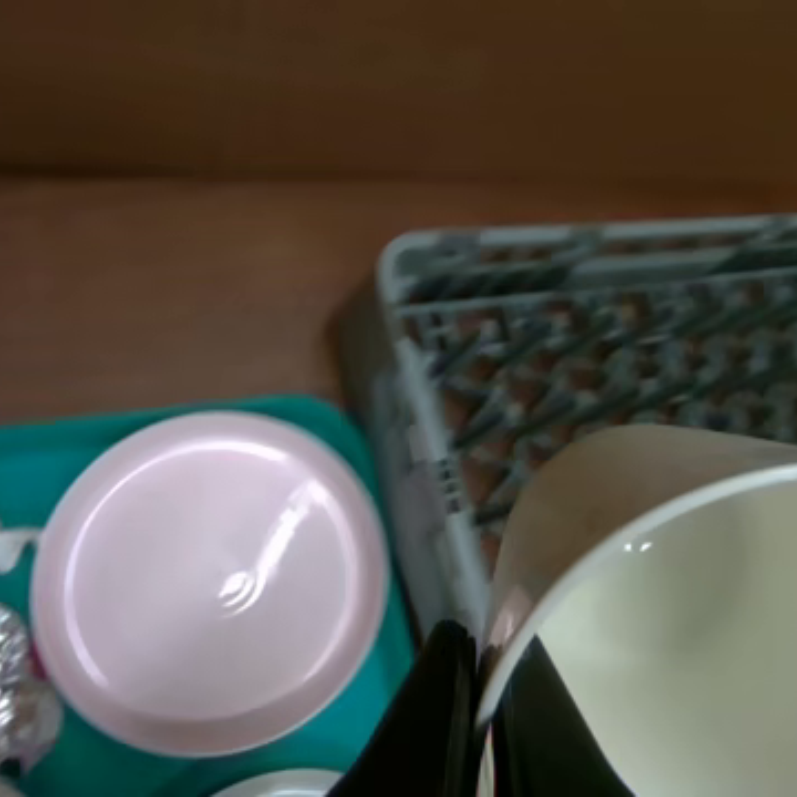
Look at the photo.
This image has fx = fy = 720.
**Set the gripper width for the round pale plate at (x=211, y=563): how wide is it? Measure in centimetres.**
It measures about 19 cm.

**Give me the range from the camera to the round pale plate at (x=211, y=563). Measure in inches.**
It's about 16 in away.

